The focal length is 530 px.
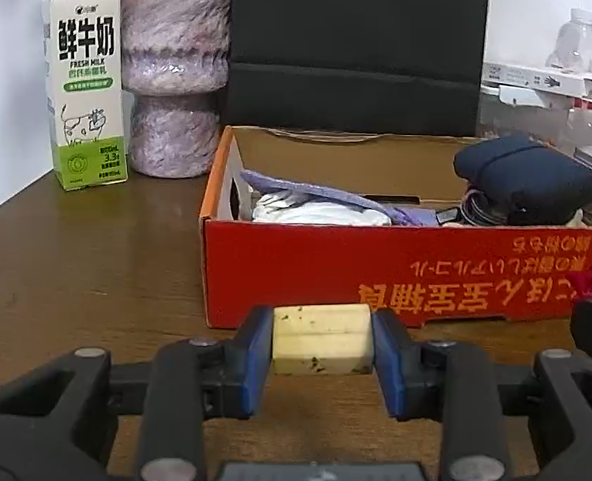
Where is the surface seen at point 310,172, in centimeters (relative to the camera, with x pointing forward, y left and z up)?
(49.9, -1.3, 6.5)

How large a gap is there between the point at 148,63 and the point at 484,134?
1.172ft

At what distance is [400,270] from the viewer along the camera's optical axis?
0.29 meters

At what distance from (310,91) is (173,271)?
0.779 feet

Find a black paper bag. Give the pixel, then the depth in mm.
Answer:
(362, 1), 466 mm

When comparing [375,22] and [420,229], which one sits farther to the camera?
[375,22]

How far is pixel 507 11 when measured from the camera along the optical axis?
55.5 centimetres

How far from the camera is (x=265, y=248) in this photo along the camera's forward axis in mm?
282

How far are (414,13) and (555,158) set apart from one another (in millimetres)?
222

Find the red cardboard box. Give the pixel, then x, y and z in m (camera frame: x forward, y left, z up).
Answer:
[438,281], at (0.299, -0.083, -0.025)

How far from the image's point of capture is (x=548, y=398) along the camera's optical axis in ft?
0.27

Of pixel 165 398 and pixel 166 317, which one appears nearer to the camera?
pixel 165 398

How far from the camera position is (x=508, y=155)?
0.35 meters

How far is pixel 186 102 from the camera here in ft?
1.71

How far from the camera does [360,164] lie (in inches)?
19.66

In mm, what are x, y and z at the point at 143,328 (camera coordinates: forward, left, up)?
(305, 92, -54)

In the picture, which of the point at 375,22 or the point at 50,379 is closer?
the point at 50,379

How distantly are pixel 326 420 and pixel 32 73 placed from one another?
61.7cm

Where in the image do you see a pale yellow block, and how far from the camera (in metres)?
(321,336), 0.137 metres

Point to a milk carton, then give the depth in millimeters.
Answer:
[83, 71], 465 millimeters

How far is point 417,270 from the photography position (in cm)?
29.5
